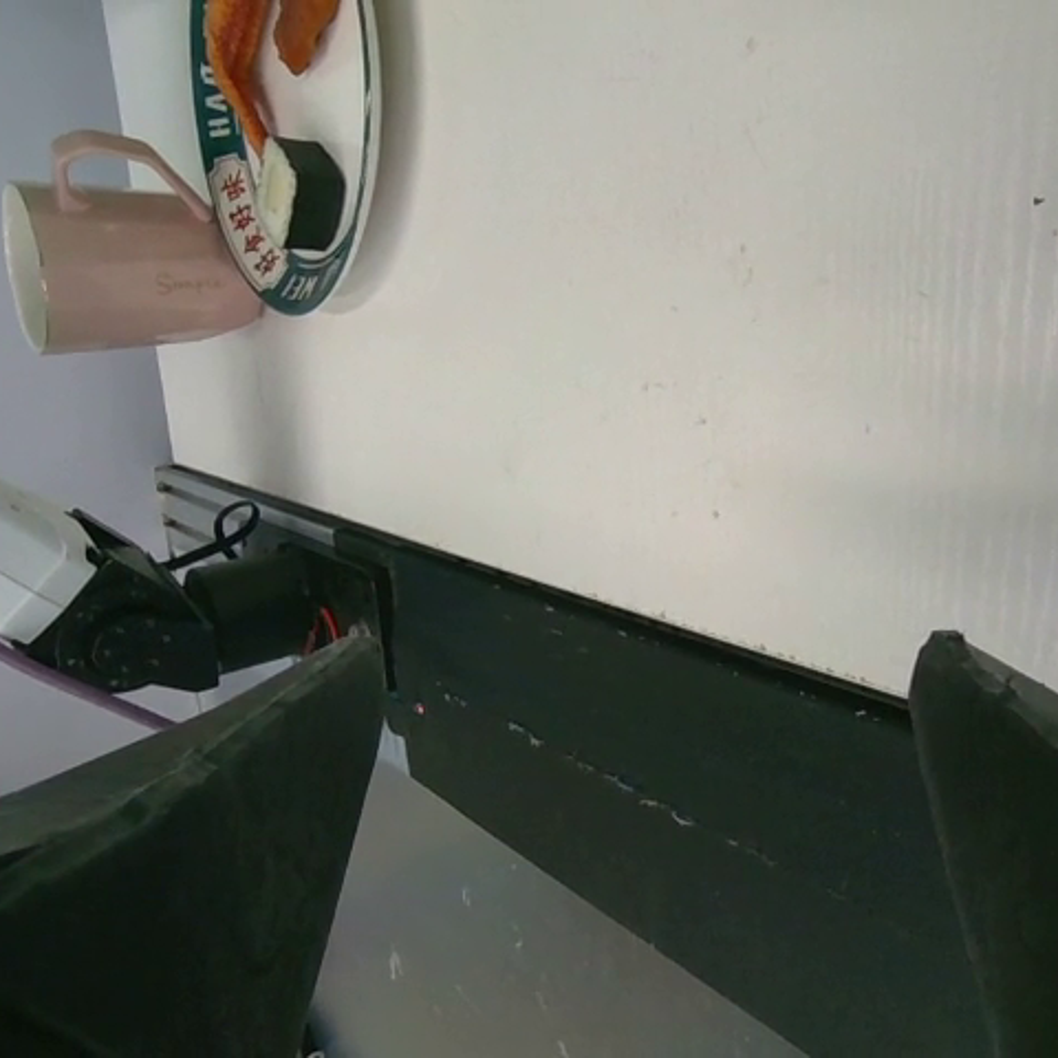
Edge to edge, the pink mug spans 0.104m.
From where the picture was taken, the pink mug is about 0.463m away.
